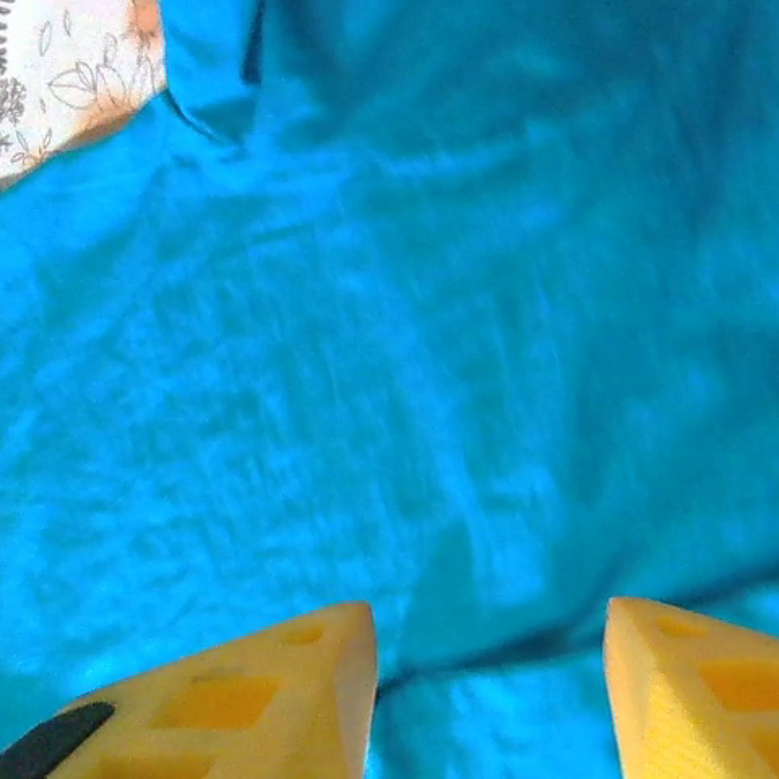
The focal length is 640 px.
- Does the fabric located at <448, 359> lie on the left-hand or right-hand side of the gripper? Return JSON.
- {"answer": "left"}
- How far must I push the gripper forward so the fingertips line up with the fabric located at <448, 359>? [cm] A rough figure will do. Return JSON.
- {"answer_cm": 12}
